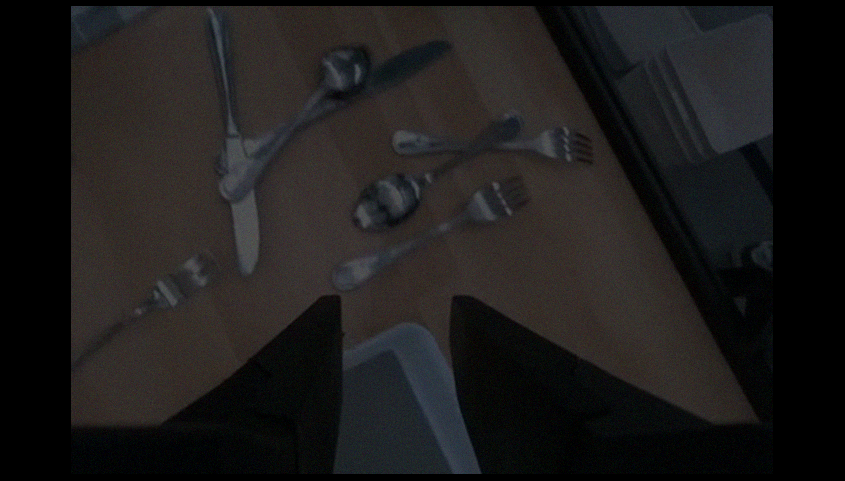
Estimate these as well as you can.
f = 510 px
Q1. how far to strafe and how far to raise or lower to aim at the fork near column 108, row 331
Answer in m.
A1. 0.179 metres left, 0.131 metres down

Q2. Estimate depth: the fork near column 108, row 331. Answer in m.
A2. 0.353 metres

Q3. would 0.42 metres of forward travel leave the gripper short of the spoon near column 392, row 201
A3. no

